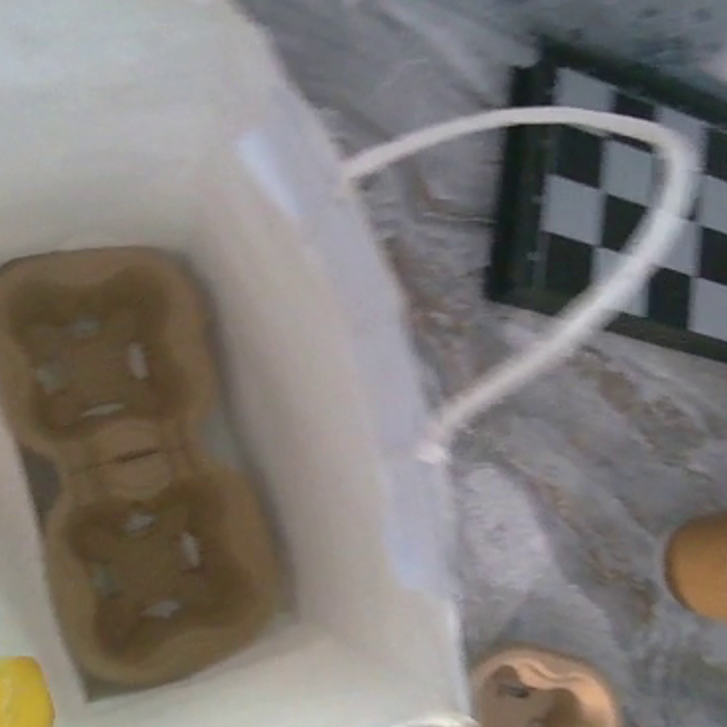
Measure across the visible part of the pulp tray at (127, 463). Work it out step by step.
Actual size ~ 10.6 cm
Edge pixels: (30, 489), (223, 435)
Size in the image = sqrt((223 - 30)**2 + (489 - 435)**2) = 200 px
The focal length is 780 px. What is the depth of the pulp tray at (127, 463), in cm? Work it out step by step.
Depth = focal length * actual size / size in the image = 780 * 10.6 / 200 = 41.3 cm
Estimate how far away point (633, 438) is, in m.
0.547
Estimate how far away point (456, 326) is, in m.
0.510
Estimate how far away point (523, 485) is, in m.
0.511
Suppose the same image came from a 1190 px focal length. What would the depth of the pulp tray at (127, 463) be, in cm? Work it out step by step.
Depth = focal length * actual size / size in the image = 1190 * 10.6 / 200 = 63.1 cm
